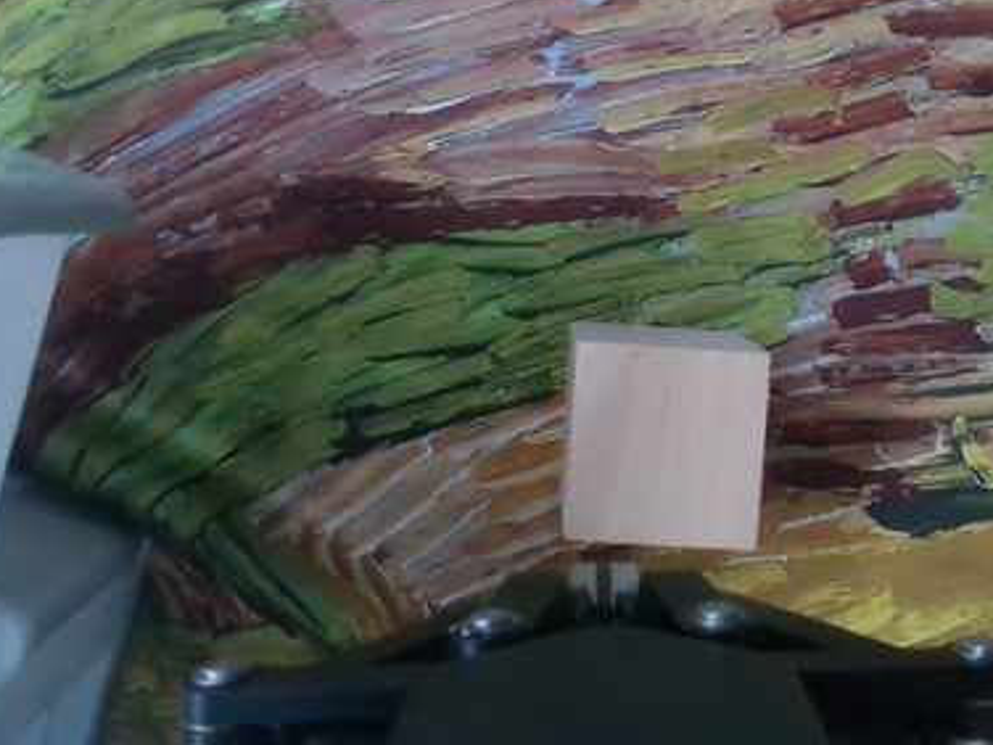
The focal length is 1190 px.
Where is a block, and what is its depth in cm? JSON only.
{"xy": [666, 400], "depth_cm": 36.3}
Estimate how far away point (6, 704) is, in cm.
31.2
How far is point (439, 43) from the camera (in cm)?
40.8
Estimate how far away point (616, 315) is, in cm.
41.5
